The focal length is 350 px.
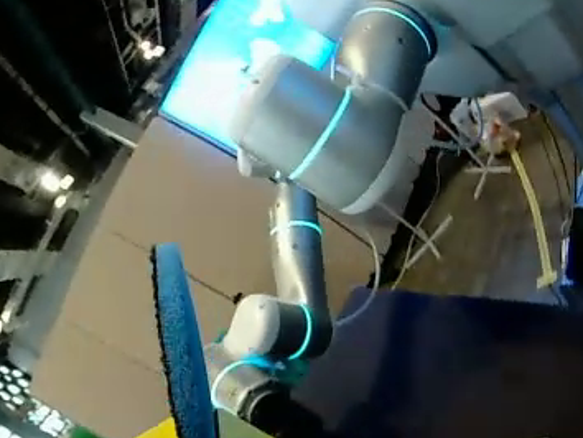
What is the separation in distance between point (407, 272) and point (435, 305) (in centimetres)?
157.4

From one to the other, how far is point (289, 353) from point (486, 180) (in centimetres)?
198.9

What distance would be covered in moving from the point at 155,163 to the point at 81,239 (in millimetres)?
5731

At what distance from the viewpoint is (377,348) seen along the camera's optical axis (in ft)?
2.686

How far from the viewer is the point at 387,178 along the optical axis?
0.367 metres

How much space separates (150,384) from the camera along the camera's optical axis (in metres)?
2.110

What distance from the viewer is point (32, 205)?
5602 millimetres

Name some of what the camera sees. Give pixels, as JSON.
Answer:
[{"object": "insole", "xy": [180, 351]}]

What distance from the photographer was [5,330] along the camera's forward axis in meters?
5.598

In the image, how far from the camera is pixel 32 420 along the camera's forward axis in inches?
182.73

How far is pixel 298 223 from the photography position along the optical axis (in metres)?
0.593

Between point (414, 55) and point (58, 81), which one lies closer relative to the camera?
point (414, 55)

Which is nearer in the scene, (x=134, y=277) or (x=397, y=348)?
(x=397, y=348)

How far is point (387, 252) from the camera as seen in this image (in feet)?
8.090

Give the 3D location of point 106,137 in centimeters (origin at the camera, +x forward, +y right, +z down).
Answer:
(660.5, -384.0, -189.8)

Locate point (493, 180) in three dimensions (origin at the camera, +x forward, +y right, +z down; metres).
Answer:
(1.905, 1.270, -0.285)

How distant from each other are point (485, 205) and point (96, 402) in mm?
3004
